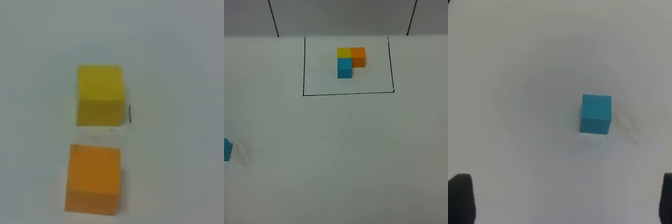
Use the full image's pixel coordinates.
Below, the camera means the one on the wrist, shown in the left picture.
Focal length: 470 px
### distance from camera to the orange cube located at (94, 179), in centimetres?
35.6 centimetres

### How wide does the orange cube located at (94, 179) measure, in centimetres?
4.1 centimetres

